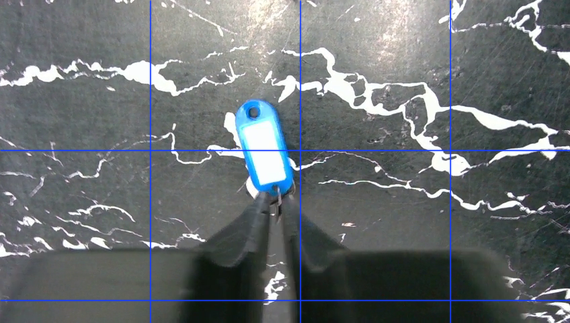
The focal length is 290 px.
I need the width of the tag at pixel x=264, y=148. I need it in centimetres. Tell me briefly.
About 2.1 cm, judging by the image.
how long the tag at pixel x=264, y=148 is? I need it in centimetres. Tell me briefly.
About 4.9 cm, I think.
